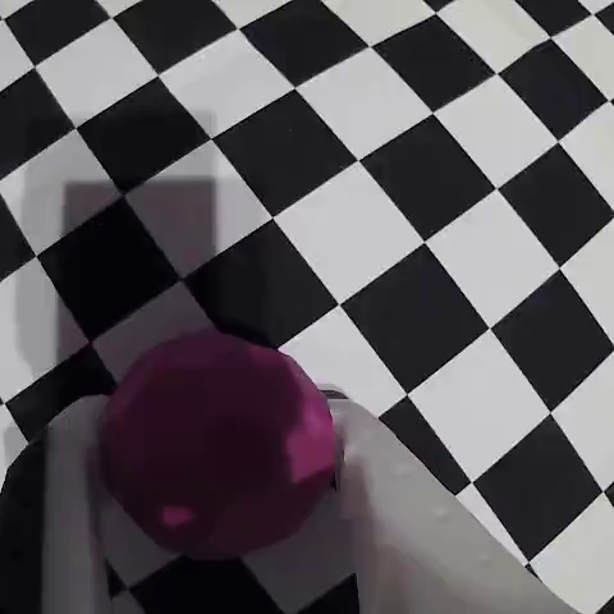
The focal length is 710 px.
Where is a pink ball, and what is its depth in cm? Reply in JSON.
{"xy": [218, 444], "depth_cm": 10.0}
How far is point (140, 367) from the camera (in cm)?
11.2
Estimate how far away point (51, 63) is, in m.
0.141
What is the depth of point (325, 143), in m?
0.134
